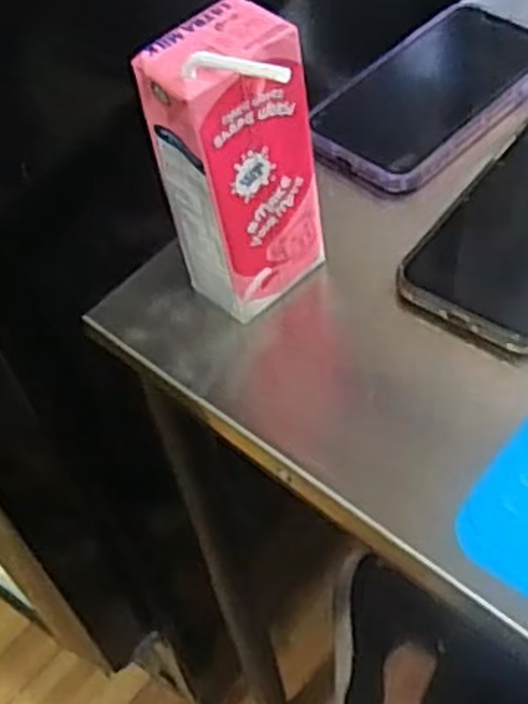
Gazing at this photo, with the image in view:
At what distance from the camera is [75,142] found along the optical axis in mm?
645

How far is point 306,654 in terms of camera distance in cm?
104.0

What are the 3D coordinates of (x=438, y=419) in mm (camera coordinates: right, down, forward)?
(97, 37, 501)

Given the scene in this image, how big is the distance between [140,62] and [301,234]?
0.374ft

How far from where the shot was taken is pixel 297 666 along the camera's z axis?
1036mm

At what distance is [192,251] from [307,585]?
0.72m

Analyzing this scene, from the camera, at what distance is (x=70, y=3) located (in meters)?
0.62

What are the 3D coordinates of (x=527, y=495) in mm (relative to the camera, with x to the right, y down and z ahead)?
(103, 56, 353)

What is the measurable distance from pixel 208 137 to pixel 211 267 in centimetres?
7.8

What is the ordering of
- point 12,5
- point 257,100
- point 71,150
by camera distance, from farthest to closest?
point 71,150
point 12,5
point 257,100

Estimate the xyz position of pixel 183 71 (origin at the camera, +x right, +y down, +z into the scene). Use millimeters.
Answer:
(-29, -101, 320)

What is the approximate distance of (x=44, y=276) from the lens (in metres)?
0.65

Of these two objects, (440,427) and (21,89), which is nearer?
(440,427)

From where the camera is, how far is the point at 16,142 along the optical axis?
0.60m

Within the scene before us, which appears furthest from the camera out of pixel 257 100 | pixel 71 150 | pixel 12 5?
pixel 71 150

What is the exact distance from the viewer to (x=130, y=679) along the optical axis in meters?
1.04

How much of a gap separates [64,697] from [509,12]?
86.2 centimetres

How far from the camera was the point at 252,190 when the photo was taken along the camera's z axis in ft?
1.21

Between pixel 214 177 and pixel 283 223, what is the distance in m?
0.06

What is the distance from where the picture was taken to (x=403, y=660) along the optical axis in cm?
78.2

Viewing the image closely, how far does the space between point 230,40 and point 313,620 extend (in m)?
0.83

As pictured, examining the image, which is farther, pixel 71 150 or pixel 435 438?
pixel 71 150

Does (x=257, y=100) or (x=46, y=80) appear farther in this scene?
(x=46, y=80)
